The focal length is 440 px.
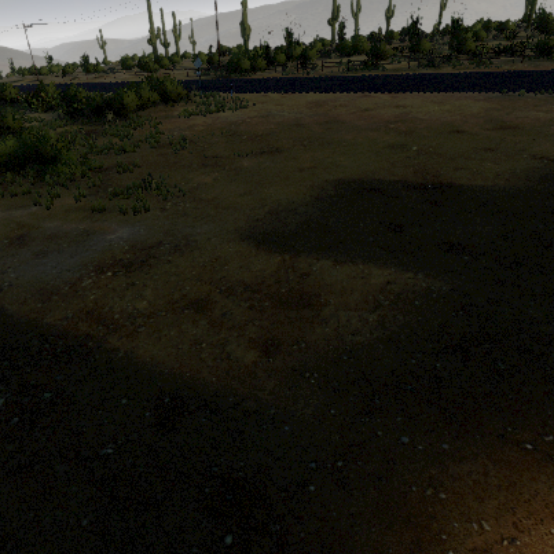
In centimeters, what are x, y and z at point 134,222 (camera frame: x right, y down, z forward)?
(-405, -155, 1210)

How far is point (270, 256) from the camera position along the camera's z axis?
9592 mm

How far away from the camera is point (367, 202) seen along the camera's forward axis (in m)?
12.3

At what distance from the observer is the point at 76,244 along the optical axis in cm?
1103

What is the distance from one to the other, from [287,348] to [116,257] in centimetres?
527

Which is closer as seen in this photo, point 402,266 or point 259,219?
point 402,266

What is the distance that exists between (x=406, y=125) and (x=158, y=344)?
16.4 metres

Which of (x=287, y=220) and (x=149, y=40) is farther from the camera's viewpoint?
(x=149, y=40)

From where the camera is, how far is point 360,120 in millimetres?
21438

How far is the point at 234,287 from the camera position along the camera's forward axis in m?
8.50

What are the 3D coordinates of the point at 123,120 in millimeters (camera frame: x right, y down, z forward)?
(-9186, -9290, 25710)

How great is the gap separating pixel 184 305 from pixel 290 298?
1.96 m

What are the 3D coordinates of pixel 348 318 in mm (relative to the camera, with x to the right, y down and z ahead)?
(1139, 691, 7425)

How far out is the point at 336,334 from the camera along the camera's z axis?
23.2 ft

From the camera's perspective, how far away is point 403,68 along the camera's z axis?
37.6 metres

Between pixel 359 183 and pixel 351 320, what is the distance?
741 centimetres

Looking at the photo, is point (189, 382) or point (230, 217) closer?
point (189, 382)

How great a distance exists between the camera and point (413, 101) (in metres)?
24.2

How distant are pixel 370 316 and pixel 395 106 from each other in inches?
742

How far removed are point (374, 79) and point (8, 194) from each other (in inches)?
1037

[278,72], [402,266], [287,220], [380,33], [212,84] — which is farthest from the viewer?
[380,33]

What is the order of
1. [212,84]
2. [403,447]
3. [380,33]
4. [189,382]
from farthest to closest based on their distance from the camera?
[380,33] → [212,84] → [189,382] → [403,447]

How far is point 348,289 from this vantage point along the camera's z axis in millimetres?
8233
